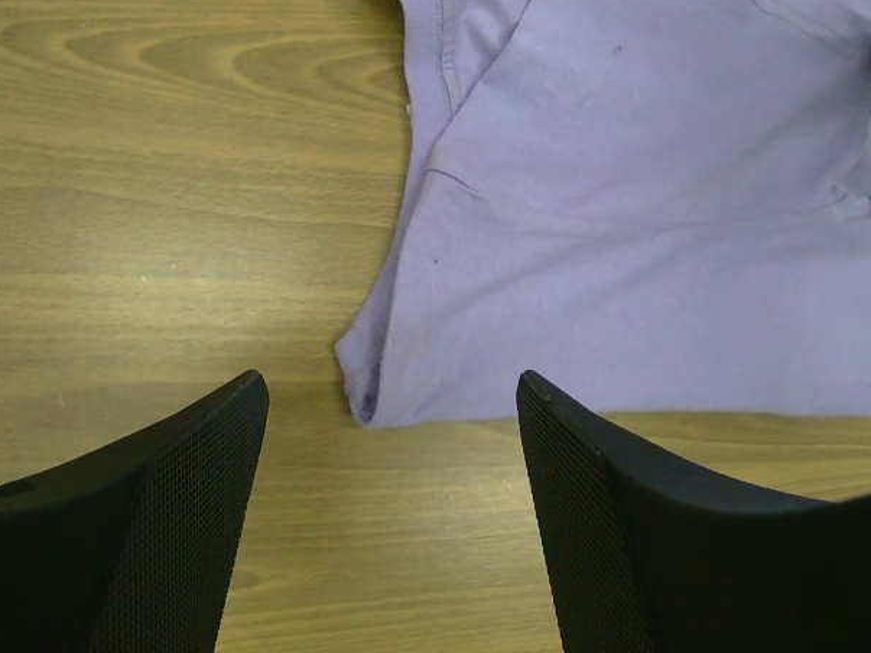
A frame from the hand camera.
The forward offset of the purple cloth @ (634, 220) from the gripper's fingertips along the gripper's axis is 4.9 in.
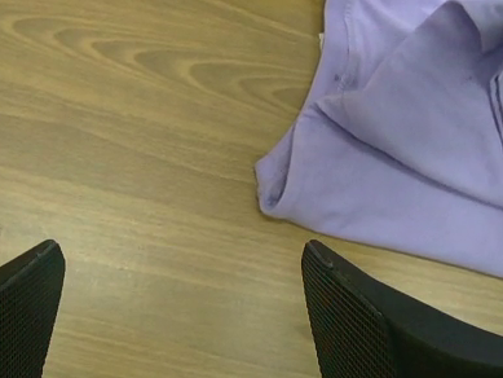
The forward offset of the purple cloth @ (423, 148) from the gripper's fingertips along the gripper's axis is 6.1 in.
